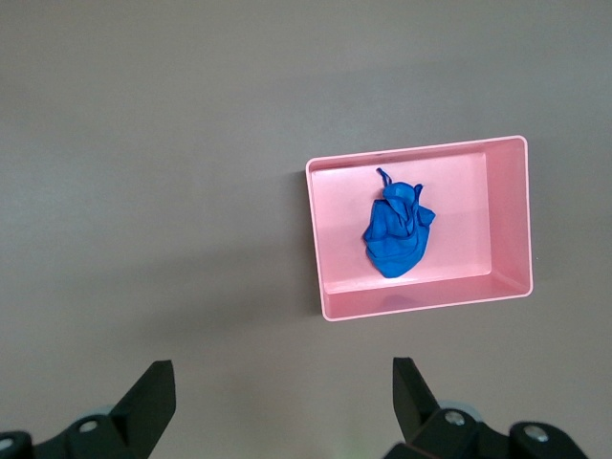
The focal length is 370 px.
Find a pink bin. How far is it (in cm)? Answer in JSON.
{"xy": [476, 260], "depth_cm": 65.9}
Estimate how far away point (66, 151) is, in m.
0.61
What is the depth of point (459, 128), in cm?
62.6
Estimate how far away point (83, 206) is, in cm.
62.7
